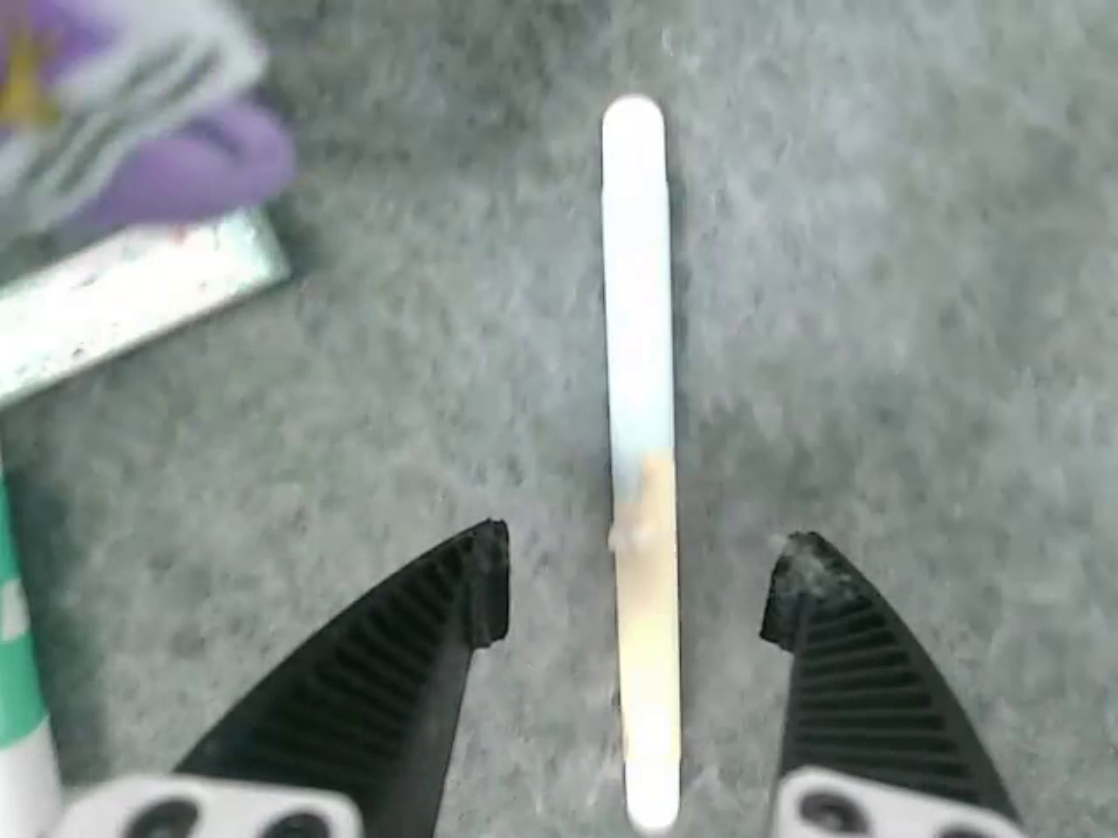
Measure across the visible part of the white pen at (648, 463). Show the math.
True size ≈ 1.2 cm
Endpoints: (612, 465), (675, 463)
Apparent size = √((675 − 612)² + (465 − 463)²) = 63 px
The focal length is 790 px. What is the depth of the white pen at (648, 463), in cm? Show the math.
Distance = focal length × true size / apparent size = 790 × 1.2 / 63 = 15.0 cm
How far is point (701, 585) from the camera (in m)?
0.163
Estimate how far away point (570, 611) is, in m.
0.162
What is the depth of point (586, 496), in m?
0.158
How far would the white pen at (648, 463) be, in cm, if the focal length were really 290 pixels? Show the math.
Distance = focal length × true size / apparent size = 290 × 1.2 / 63 = 5.5 cm
